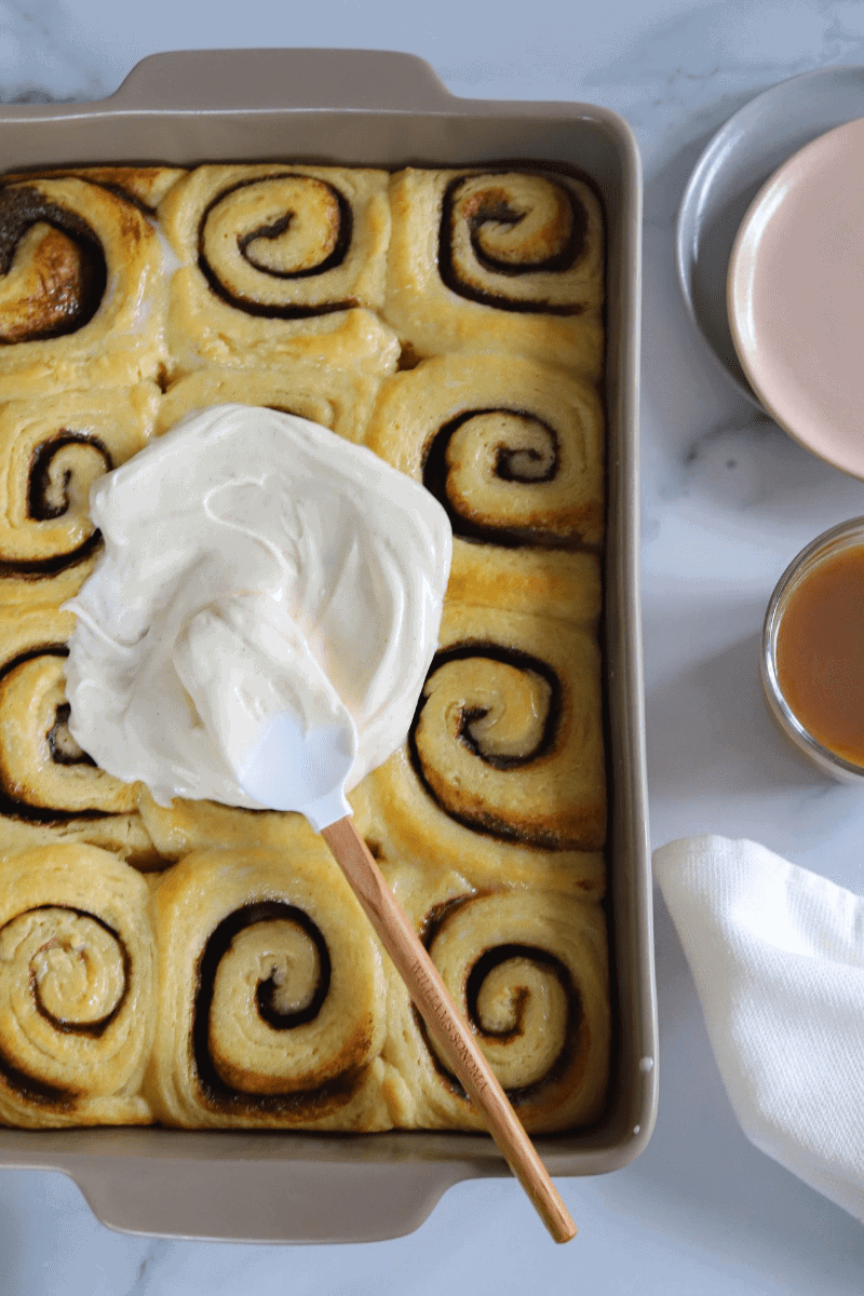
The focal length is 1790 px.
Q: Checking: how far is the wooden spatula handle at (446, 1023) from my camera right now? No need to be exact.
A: Approximately 53cm
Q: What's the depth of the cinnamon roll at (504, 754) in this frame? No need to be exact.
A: Approximately 57cm
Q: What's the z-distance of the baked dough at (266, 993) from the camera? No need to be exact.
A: Approximately 56cm
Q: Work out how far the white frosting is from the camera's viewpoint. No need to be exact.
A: Approximately 56cm
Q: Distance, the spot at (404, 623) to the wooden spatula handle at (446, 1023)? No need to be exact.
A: Approximately 12cm
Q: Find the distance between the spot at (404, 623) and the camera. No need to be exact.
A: Approximately 56cm
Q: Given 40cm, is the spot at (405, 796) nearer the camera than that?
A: No
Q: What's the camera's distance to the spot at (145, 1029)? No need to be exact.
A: Approximately 56cm
